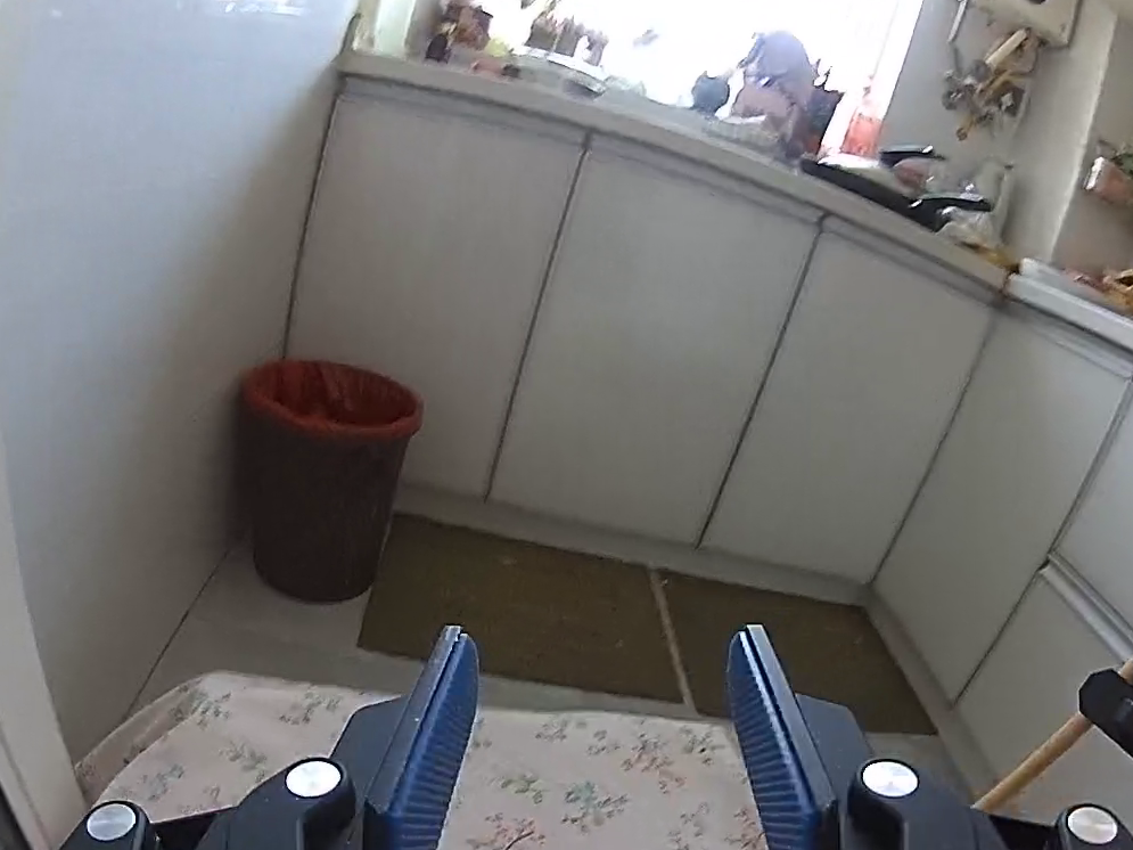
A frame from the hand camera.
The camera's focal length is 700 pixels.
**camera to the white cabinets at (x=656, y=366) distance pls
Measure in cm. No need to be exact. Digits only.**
116

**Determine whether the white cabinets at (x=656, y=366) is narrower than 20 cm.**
no

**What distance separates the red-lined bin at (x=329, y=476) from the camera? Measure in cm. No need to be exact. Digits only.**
89

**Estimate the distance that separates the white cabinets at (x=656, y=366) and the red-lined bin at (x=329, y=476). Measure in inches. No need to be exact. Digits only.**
22

